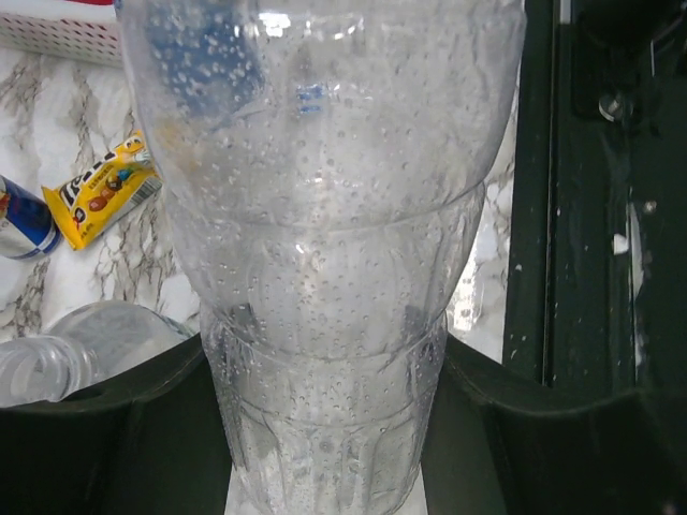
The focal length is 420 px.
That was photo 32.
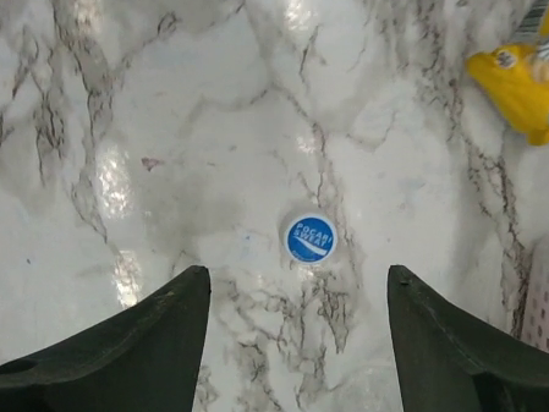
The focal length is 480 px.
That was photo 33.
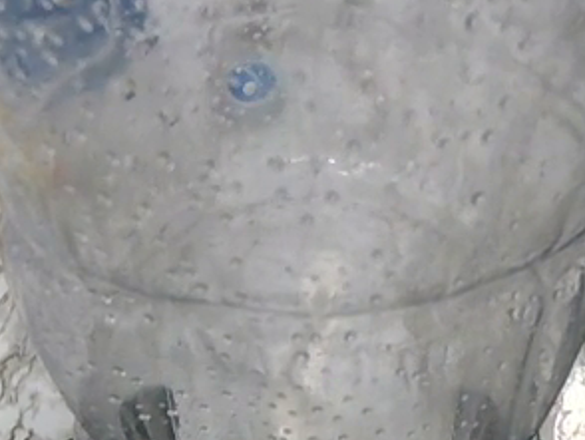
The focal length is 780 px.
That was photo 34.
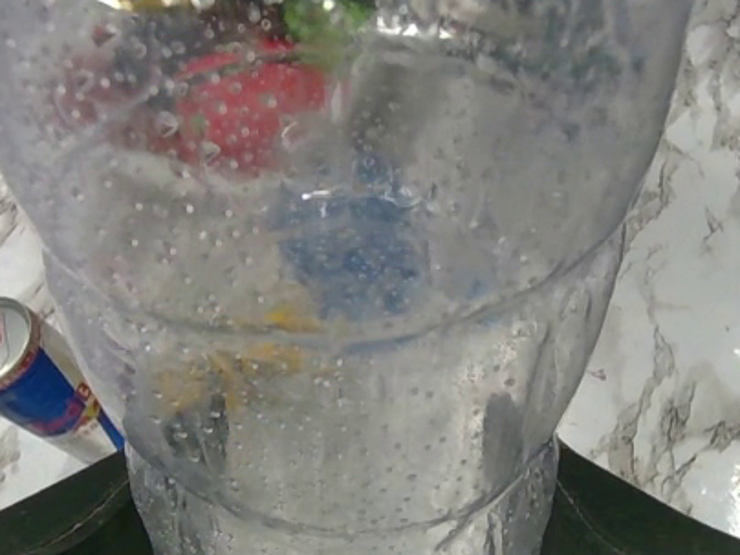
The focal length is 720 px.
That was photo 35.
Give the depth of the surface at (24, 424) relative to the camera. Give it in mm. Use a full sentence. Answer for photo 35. The estimated depth of the surface at (24, 424) from the camera is 384 mm.
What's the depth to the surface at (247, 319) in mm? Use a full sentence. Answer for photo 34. The estimated depth of the surface at (247, 319) from the camera is 55 mm.
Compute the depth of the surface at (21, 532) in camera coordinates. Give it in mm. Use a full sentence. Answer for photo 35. The surface at (21, 532) sits 79 mm from the camera.
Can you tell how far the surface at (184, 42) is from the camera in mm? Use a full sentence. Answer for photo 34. Relative to the camera, the surface at (184, 42) sits at a depth of 53 mm.
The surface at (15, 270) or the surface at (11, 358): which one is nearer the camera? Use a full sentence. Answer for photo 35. Out of the surface at (15, 270) and the surface at (11, 358), closest to the camera is the surface at (11, 358).
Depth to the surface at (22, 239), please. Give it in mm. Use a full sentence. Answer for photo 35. Relative to the camera, the surface at (22, 239) sits at a depth of 578 mm.
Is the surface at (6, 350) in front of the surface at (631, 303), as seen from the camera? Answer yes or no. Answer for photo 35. yes
